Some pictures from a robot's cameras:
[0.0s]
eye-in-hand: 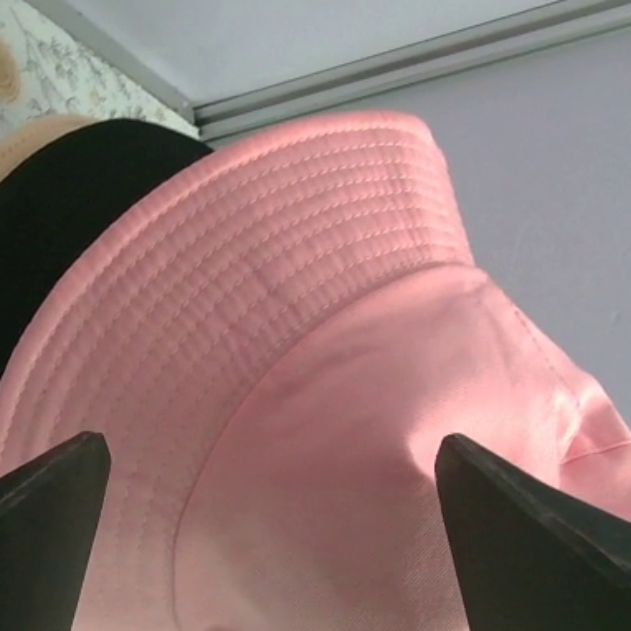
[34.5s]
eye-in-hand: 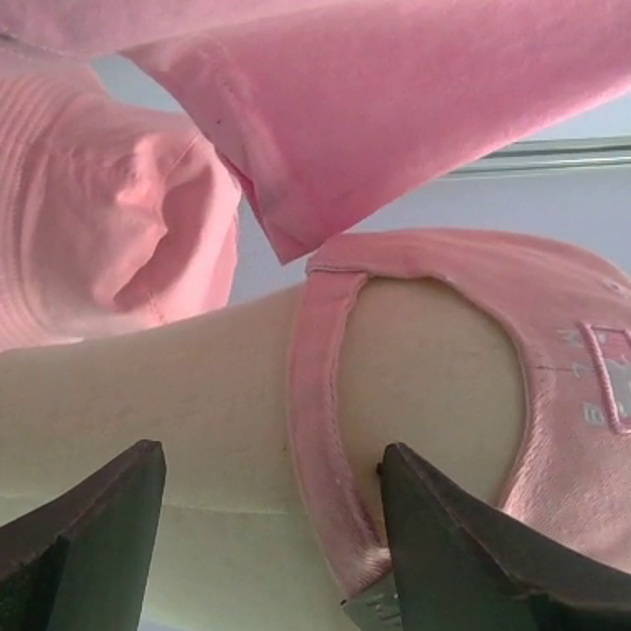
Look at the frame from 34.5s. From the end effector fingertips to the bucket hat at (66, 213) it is 30.9 centimetres.
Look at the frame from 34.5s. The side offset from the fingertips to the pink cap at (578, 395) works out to 7.9 centimetres right.
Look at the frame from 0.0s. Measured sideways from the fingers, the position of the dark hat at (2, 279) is 8.0 centimetres left.
